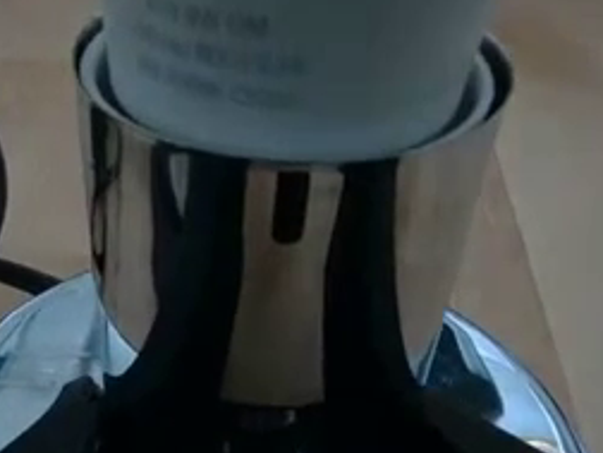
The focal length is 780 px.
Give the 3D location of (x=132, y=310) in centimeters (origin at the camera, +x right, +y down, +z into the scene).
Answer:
(-1.8, 0.9, 8.0)

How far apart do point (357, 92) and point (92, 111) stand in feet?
0.083

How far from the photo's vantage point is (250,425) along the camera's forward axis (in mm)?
81

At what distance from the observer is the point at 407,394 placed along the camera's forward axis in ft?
0.289

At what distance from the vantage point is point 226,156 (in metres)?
0.068

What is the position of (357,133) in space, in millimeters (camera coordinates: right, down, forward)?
(4, -8, 69)

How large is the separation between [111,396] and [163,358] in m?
0.014

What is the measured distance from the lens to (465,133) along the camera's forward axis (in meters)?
0.074

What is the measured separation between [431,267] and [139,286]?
1.16 inches

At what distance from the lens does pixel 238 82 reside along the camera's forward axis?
6.5cm

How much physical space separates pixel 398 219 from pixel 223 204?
16mm

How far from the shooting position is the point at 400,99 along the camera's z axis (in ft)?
0.225

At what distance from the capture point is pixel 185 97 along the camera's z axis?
67 millimetres

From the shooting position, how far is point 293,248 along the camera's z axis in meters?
0.072

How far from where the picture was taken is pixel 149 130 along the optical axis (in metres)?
0.070

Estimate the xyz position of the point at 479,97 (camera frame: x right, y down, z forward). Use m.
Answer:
(0.016, -0.012, 0.077)
